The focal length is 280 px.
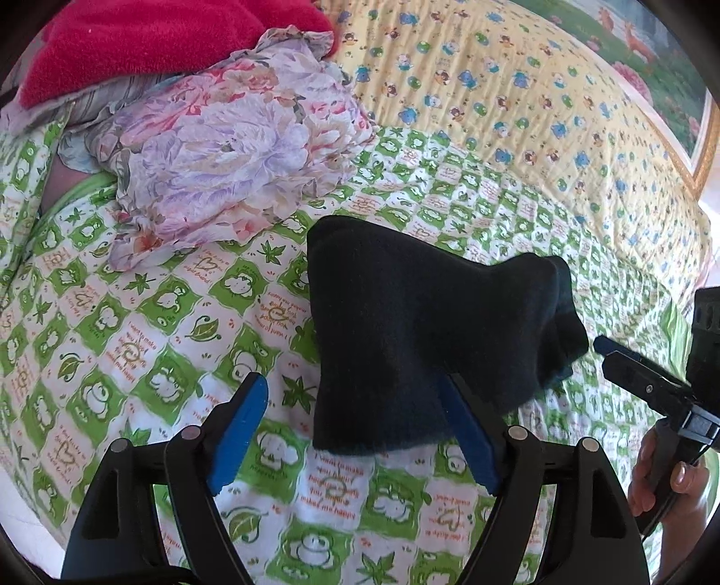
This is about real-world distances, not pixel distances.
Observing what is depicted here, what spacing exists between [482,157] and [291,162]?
1.252 feet

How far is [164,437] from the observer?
0.120 meters

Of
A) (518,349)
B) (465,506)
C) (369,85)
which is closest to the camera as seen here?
(465,506)

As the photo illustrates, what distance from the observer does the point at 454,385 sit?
98 mm

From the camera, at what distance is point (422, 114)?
42.3 centimetres

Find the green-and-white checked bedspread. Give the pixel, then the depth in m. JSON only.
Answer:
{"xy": [134, 341], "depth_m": 0.147}

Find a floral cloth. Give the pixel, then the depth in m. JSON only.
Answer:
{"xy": [216, 149], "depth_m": 0.228}

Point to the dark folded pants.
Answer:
(405, 333)

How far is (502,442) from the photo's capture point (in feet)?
0.213

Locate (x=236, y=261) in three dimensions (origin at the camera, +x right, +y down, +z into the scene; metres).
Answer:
(-0.101, -0.034, 0.221)

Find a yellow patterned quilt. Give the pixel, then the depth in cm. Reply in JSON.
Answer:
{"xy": [517, 90], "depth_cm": 33.1}

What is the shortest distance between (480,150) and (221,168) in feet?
1.549

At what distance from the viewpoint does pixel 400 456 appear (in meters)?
0.158

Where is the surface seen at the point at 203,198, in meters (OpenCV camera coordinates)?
(-0.145, -0.099, 0.225)

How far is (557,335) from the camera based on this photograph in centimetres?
19.5

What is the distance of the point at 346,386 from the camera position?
14.2 centimetres

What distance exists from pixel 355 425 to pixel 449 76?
55.2cm

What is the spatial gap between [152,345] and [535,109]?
649mm

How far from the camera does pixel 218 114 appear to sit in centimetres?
23.5

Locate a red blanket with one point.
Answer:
(134, 40)

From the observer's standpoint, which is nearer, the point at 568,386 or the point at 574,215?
the point at 568,386

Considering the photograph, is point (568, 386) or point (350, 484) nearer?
point (350, 484)
